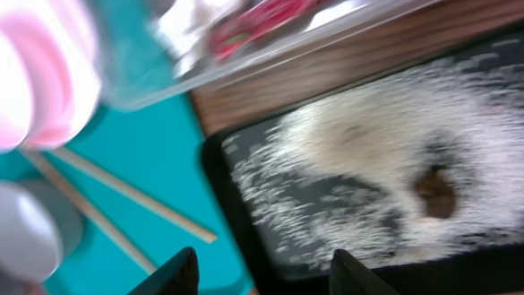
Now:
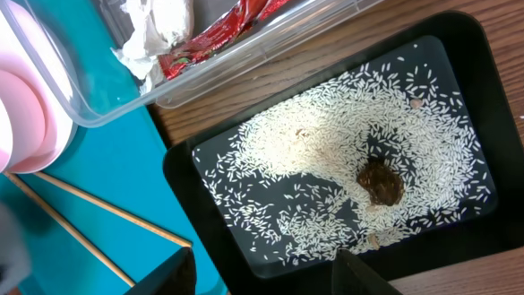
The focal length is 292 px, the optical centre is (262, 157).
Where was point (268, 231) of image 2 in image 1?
[298, 233]
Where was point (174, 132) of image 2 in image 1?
[209, 116]
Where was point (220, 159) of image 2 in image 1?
[256, 151]
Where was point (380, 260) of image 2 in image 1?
[420, 274]
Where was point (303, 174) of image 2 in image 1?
[347, 176]
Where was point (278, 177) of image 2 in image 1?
[318, 176]
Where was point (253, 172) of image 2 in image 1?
[291, 169]
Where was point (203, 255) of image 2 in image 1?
[225, 250]
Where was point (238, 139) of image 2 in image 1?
[280, 131]
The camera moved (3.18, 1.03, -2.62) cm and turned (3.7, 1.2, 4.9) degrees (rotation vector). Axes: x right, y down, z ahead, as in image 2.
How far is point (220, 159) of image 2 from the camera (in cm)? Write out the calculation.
In image 1: (256, 151)
Lens distortion: small
With the camera's turn undone = (256, 151) rotated by (-3.7, -1.2, -4.9) degrees = (250, 171)
Parallax in x = 250 − 220 = 30 px
Pixels from centre = 250 − 262 = -12 px
Depth = (focal length × move right − pixels from centre × move ahead) / parallax = (292 × 3.18 − (-12) × (-2.62)) / 30 = (928.56 − 31.44) / 30 = 897.12 / 30 = 29.9 cm
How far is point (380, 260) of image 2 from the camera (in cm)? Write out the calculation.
In image 1: (420, 274)
Lens distortion: small
With the camera's turn undone = (420, 274) rotated by (-3.7, -1.2, -4.9) degrees = (427, 281)
Parallax in x = 427 − 380 = 47 px
Pixels from centre = 427 − 262 = 165 px
Depth = (focal length × move right − pixels from centre × move ahead) / parallax = (292 × 3.18 − 165 × (-2.62)) / 47 = (928.56 − (-432.3)) / 47 = 1360.86 / 47 = 29.0 cm
